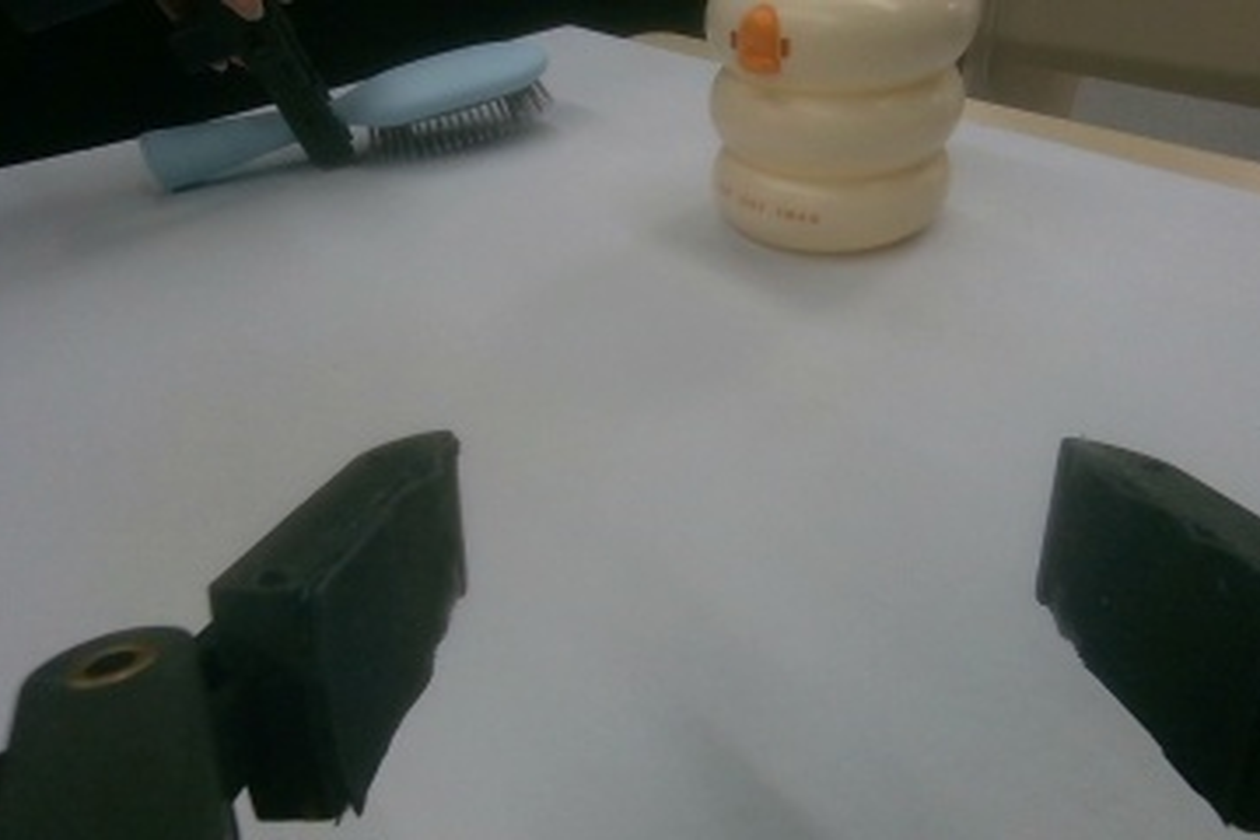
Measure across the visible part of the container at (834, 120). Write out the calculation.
Physical span ≈ 9.3 cm
Edge pixels: (715, 127), (953, 127)
Span in pixels = 953 − 715 = 238 px
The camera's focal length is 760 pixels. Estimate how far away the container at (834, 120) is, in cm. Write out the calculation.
Depth = focal length × physical span ÷ span in pixels = 760 × 9.3 ÷ 238 = 29.7 cm
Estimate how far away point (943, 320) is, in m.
0.282
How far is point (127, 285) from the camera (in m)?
0.332
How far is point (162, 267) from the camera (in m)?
0.343
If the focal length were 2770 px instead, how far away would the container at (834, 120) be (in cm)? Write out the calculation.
Depth = focal length × physical span ÷ span in pixels = 2770 × 9.3 ÷ 238 = 108.2 cm
